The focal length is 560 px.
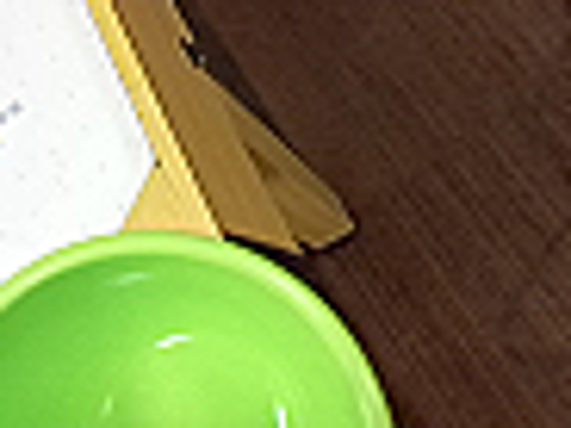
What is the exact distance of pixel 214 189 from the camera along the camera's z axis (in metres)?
0.288

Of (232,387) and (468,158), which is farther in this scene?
(468,158)

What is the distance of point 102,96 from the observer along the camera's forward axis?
308 mm

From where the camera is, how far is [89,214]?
299 mm

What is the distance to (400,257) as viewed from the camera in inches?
39.57

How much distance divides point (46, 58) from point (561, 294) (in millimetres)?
856

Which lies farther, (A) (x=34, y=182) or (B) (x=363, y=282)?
(B) (x=363, y=282)

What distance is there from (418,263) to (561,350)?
0.881 feet

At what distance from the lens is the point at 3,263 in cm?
32.0

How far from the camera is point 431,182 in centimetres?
100.2

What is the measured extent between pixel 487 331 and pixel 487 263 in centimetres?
11.6

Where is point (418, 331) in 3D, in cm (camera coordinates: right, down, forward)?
(23.6, 20.9, 97.6)

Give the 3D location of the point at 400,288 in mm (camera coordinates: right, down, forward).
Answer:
(207, 134, 998)

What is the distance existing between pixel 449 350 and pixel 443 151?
350 mm

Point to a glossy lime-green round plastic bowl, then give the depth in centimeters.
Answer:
[152, 400], 19.3 centimeters

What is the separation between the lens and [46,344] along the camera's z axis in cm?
17.9

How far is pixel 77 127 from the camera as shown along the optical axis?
0.311m

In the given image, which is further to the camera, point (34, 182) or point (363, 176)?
point (363, 176)
